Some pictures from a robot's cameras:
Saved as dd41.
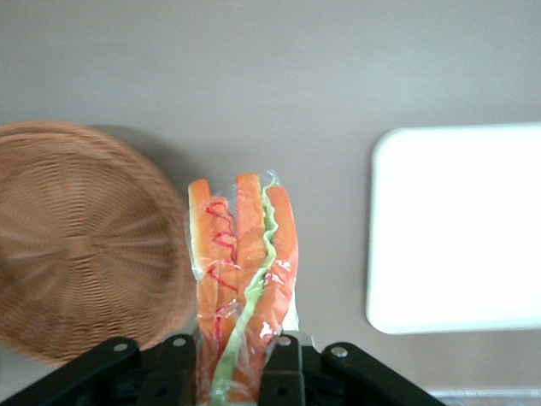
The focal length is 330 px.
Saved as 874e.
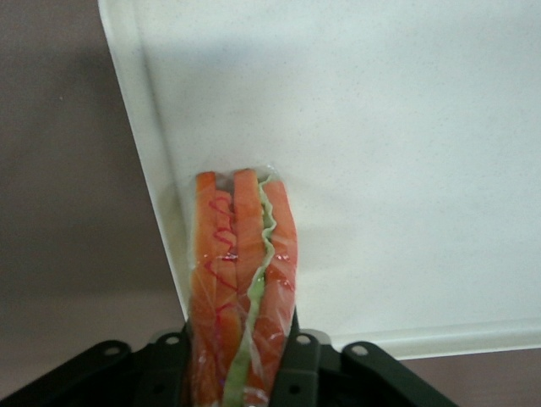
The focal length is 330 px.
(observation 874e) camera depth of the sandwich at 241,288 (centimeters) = 12
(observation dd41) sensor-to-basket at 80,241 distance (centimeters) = 40
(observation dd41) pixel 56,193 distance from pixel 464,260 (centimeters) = 50
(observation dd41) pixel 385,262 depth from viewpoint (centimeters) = 41
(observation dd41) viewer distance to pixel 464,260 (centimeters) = 42
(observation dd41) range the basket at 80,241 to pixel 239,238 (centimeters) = 34
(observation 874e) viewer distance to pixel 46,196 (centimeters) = 18
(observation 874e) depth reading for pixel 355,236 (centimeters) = 20
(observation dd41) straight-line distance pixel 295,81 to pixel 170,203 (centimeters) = 19
